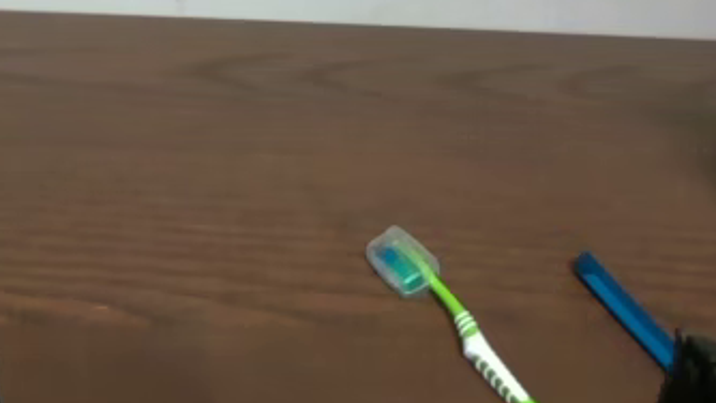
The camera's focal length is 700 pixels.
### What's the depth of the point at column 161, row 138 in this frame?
43.5 centimetres

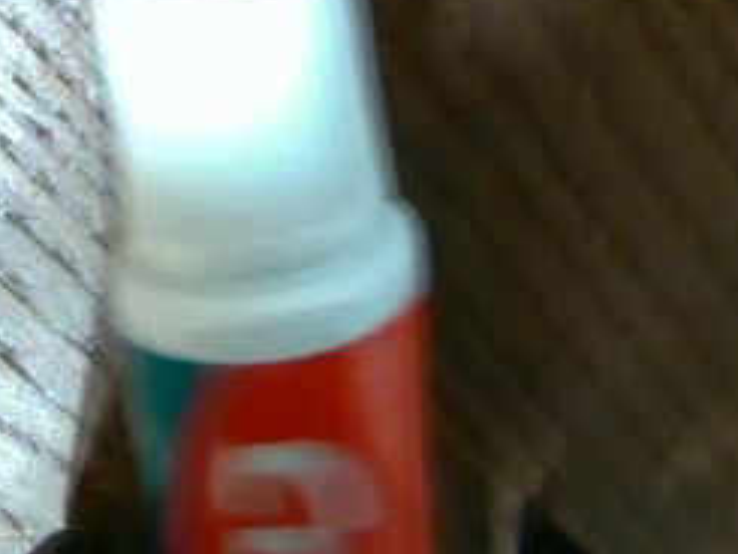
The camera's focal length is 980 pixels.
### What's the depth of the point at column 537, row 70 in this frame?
7.7 centimetres

